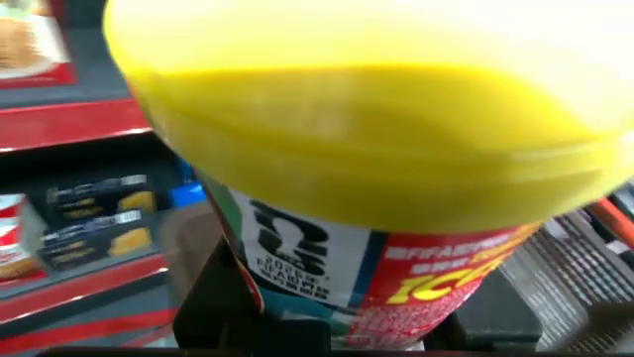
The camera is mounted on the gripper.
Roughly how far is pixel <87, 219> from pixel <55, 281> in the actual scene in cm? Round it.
12 cm

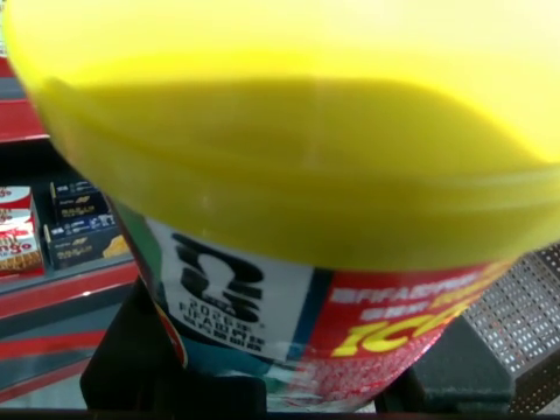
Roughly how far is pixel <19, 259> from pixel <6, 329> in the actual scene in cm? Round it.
44 cm

